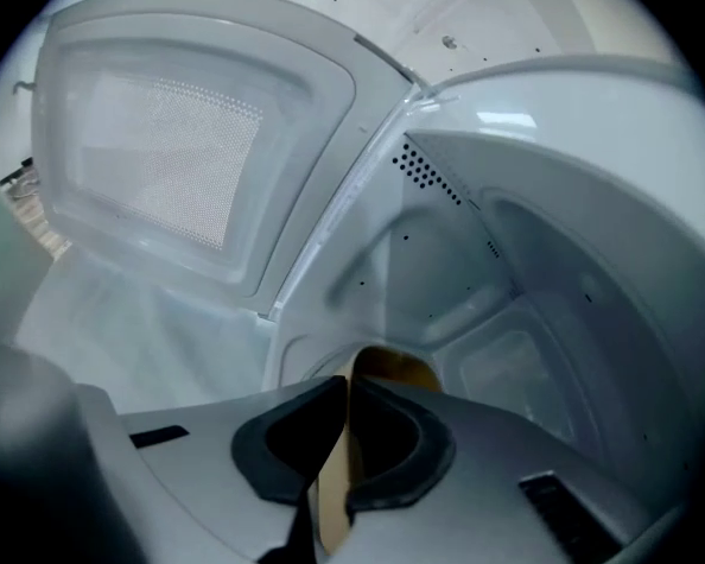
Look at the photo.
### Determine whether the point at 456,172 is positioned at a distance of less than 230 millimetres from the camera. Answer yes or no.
Yes

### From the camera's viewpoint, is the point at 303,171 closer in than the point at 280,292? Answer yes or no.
Yes

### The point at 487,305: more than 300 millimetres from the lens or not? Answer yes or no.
No

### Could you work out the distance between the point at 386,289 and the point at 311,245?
96 millimetres

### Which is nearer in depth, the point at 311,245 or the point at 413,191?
The point at 413,191

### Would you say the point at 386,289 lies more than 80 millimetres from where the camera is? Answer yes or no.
Yes

